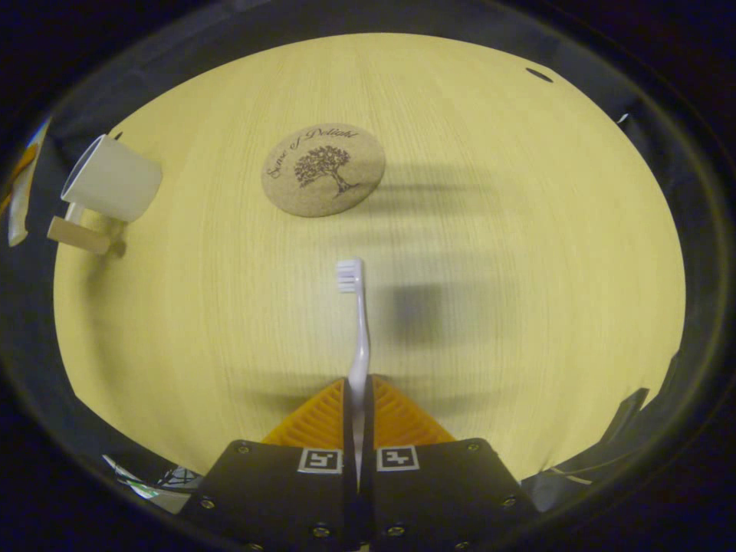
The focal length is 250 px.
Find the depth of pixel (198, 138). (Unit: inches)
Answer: 7.4 in from the camera.
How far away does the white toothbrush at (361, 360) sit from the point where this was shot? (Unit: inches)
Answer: 5.7 in.
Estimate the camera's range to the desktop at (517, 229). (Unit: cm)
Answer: It's about 15.2 cm away.
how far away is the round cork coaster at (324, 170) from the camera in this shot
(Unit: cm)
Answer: It's 16.3 cm away.
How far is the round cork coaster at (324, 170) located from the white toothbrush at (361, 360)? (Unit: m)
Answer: 0.151 m or so.
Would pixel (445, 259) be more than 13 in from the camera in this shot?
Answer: nope
